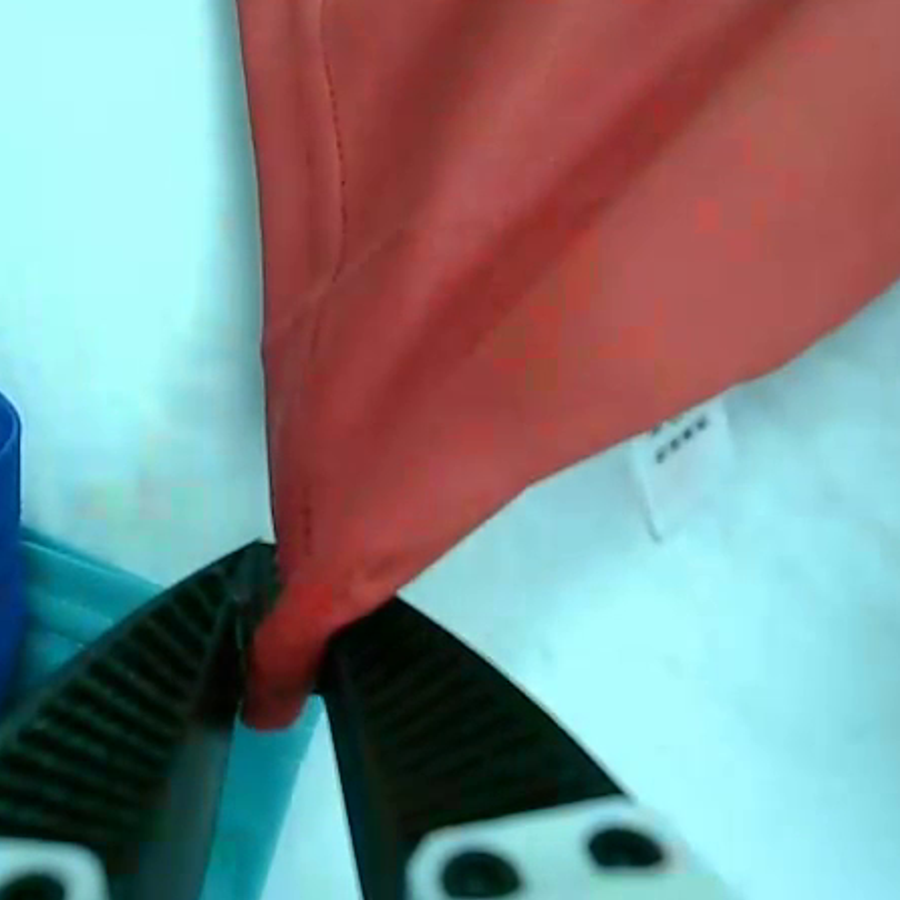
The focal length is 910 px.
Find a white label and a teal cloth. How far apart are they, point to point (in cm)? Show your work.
White label: at (683, 462), depth ≈ 15.9 cm
Teal cloth: at (79, 594), depth ≈ 18.2 cm
Difference across the image ≈ 11.5 cm
Depth difference = 18.2 - 15.9 = 2.3 cm
Total distance = √(difference across the image² + depth difference²) = √(11.5² + 2.3²) = 11.7 cm
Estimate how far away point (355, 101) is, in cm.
16.0
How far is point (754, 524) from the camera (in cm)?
15.6
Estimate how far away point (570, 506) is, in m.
0.163
